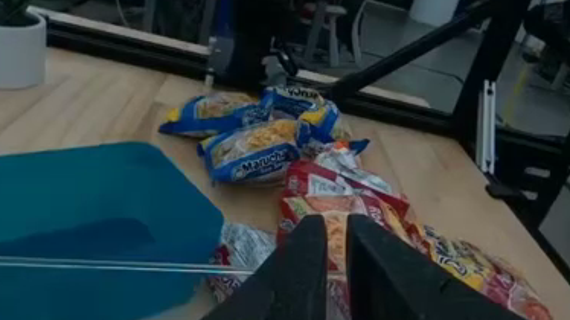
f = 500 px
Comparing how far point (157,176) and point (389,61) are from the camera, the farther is point (389,61).
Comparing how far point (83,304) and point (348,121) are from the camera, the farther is point (348,121).
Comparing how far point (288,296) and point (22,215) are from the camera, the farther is point (22,215).
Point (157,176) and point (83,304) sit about 124 mm from each other.
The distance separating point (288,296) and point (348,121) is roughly 718 mm.
